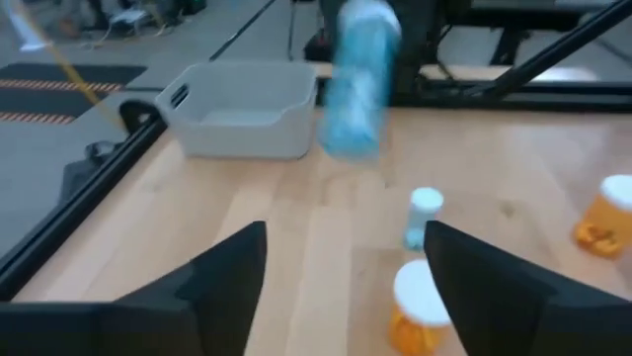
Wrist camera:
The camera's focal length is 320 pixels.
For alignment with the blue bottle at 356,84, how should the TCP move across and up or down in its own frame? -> Right 4 millimeters and up 48 millimeters.
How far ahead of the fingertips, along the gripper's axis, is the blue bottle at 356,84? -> Roughly 32 millimeters.
